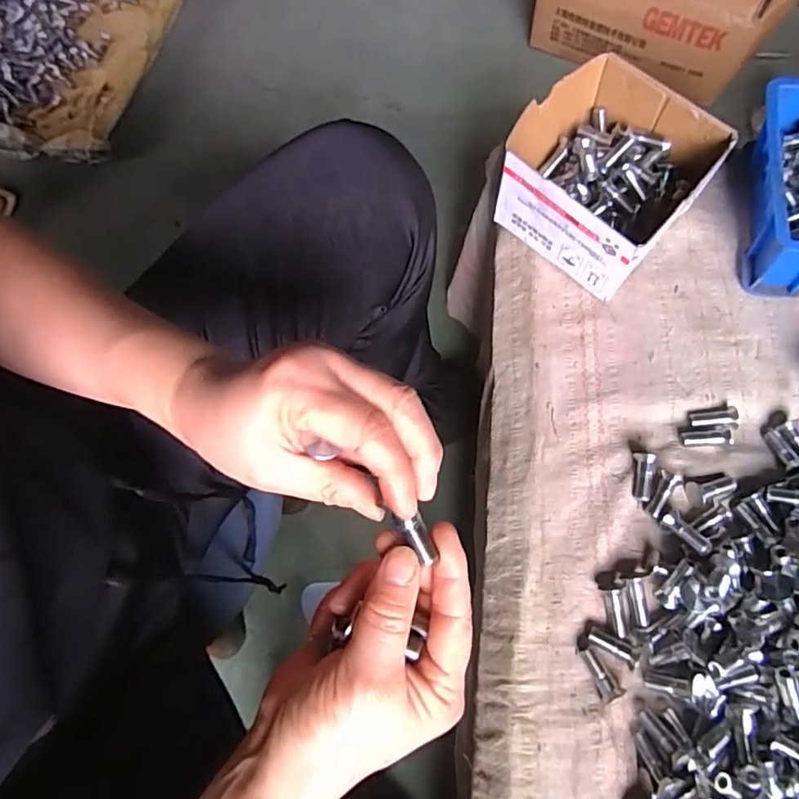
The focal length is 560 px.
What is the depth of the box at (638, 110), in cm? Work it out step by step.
Endpoints: (661, 83), (535, 252)
True size ≈ 17.6 cm
Size in pixels = √((661 − 535)² + (252 − 83)²) = 211 px
Distance = focal length × true size ÷ size in pixels = 560 × 17.6 ÷ 211 = 46.7 cm
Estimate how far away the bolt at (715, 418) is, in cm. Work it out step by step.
Endpoints: (687, 415), (739, 416)
True size ≈ 4.1 cm
Size in pixels = √((739 − 687)² + (416 − 415)²) = 52 px
Distance = focal length × true size ÷ size in pixels = 560 × 4.1 ÷ 52 = 44.2 cm
